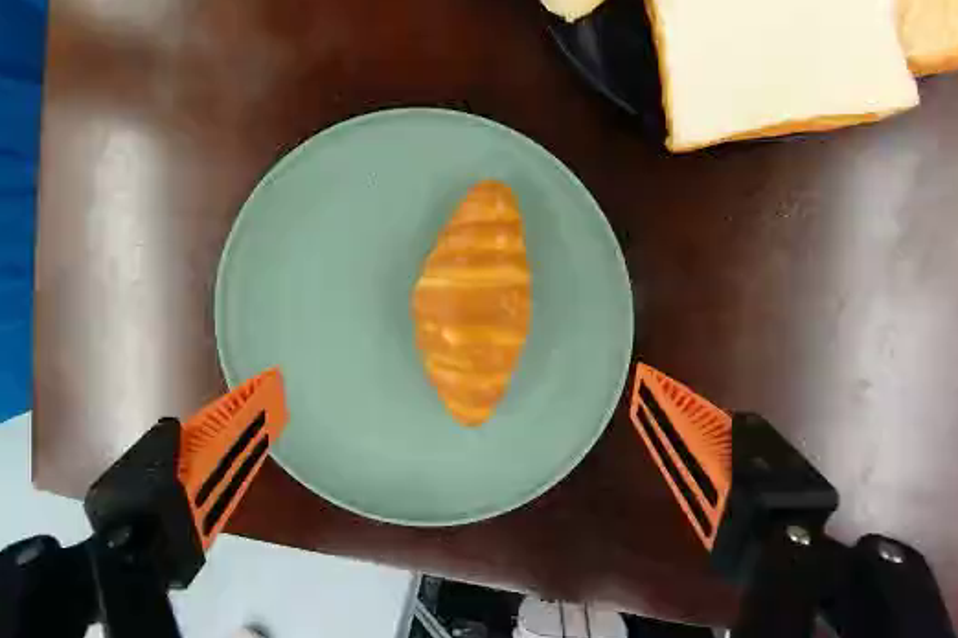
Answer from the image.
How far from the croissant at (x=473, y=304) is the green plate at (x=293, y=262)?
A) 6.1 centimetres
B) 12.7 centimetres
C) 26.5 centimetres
B)

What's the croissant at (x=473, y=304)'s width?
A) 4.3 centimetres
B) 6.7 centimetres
B)

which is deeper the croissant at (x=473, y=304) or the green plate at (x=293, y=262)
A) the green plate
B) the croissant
A)

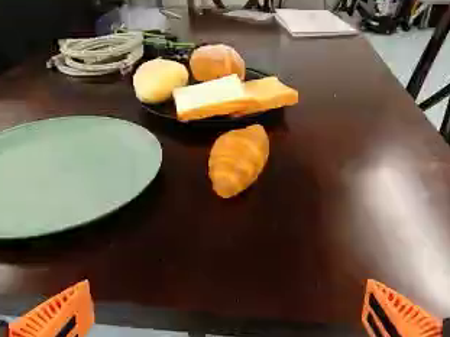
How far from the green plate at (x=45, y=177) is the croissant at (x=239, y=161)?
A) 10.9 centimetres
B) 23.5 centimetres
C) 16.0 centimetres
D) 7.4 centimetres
B)

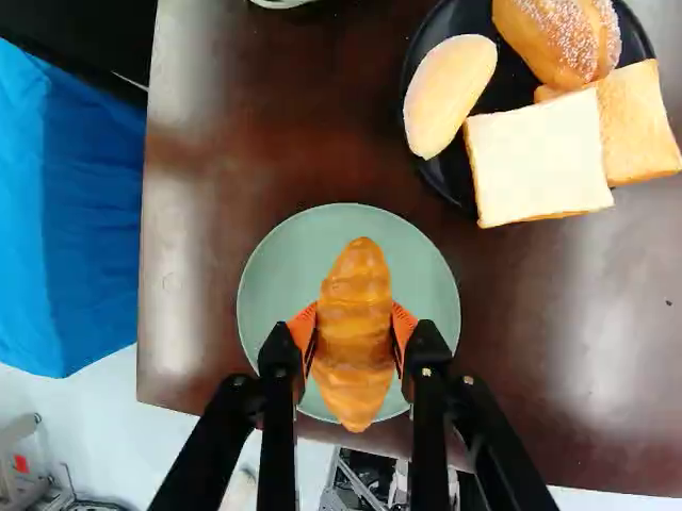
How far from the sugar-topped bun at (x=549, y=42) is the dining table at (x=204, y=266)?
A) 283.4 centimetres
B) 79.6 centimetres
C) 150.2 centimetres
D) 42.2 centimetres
D)

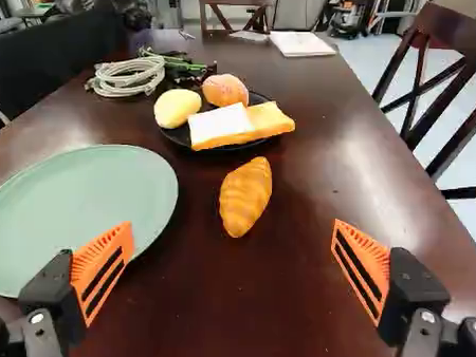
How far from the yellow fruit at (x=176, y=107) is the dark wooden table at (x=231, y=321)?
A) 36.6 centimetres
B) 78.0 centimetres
A)

